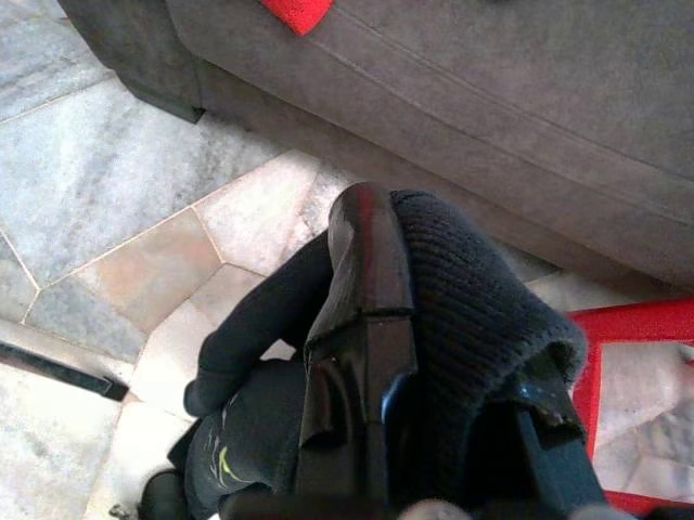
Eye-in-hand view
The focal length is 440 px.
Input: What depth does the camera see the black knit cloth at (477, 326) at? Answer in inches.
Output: That's 2.4 inches.
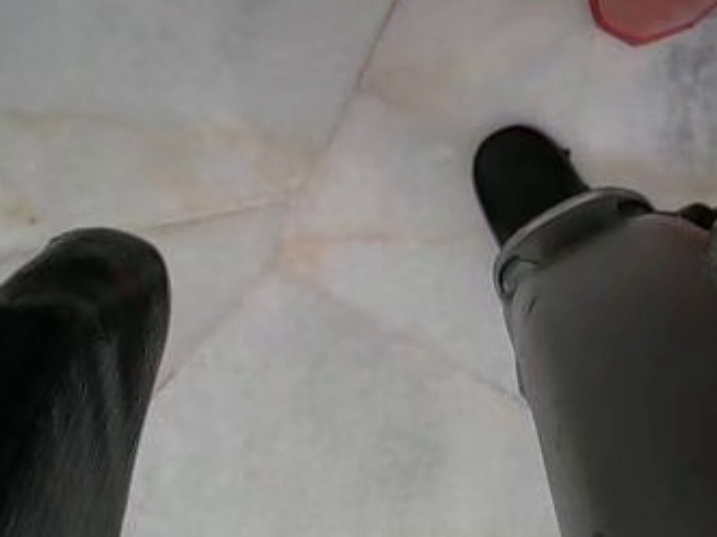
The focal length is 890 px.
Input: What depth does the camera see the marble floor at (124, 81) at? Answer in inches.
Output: That's 25.9 inches.
